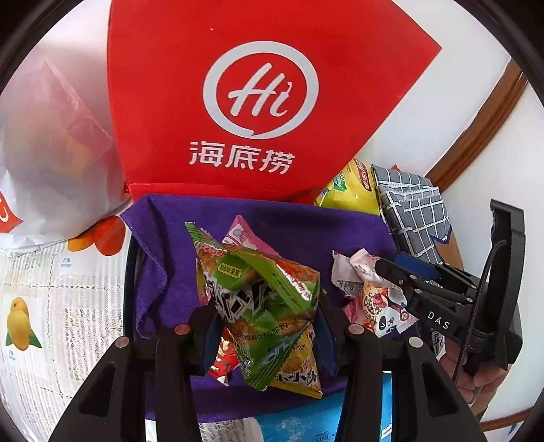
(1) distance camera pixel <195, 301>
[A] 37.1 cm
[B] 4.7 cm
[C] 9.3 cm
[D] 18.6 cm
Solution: D
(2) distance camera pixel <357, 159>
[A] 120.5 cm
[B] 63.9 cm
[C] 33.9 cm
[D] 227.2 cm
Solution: C
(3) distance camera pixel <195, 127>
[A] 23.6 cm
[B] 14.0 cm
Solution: B
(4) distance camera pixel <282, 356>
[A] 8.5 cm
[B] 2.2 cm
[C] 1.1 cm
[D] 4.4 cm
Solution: A
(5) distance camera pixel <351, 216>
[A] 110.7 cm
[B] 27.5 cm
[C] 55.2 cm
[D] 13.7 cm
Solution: B
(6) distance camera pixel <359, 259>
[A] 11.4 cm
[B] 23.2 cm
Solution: B
